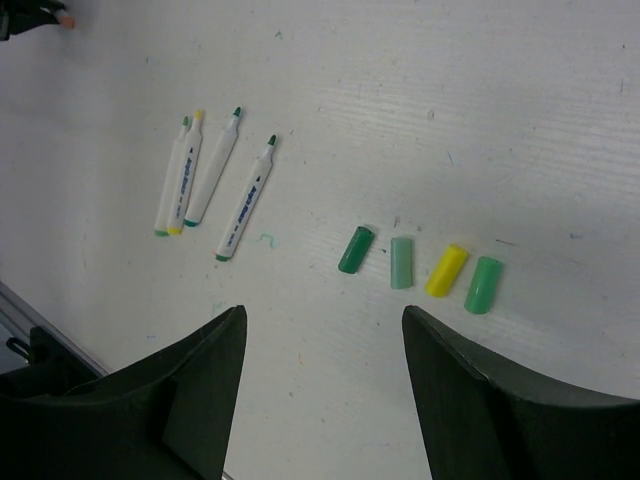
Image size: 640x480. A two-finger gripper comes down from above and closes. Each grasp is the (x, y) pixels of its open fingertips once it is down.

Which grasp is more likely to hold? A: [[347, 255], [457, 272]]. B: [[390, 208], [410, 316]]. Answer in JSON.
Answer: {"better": "B", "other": "blocked"}

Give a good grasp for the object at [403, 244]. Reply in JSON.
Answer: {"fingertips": [[398, 296], [407, 227]]}

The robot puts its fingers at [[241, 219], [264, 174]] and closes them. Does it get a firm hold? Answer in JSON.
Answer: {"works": false, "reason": "too_narrow"}

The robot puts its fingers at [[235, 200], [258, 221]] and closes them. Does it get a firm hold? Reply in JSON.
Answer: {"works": true}

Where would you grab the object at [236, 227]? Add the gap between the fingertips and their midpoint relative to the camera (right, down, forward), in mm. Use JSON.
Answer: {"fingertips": [[237, 191], [263, 214]], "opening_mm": 32, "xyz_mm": [-60, -34, 305]}

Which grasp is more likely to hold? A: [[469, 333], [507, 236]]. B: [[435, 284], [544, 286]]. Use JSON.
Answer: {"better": "A", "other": "slips"}

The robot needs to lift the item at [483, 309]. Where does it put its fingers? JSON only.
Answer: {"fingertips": [[464, 331], [505, 235]]}

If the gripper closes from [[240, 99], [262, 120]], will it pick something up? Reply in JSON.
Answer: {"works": false, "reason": "slips"}

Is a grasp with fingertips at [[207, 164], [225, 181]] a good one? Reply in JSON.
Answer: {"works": true}

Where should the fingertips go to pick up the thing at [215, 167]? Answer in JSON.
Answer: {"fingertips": [[206, 156], [227, 184]]}

